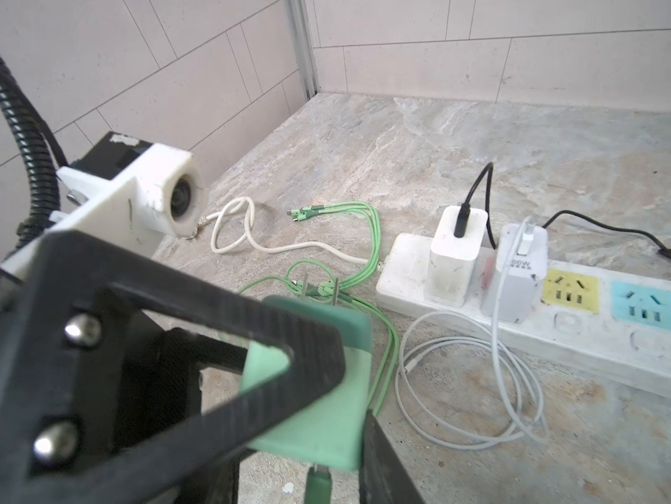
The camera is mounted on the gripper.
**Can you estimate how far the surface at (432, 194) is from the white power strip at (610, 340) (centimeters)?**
~22.7 centimeters

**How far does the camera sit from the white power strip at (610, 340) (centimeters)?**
~22.4 centimeters

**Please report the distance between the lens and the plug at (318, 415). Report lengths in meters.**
~0.081 meters

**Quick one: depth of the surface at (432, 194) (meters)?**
~0.398 meters

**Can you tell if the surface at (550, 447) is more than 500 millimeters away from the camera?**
No

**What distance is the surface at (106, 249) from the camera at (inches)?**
~2.7 inches

